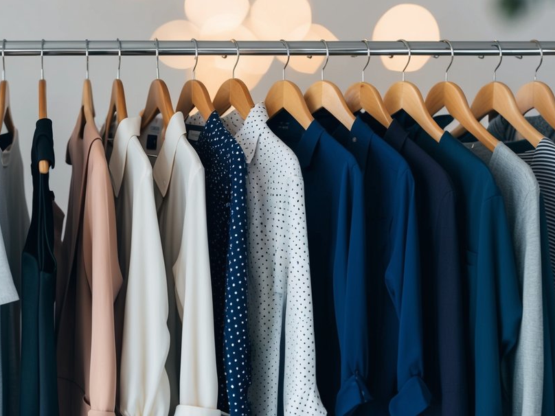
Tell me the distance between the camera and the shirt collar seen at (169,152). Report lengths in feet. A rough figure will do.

6ft

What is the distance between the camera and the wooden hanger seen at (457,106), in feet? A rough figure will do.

6ft

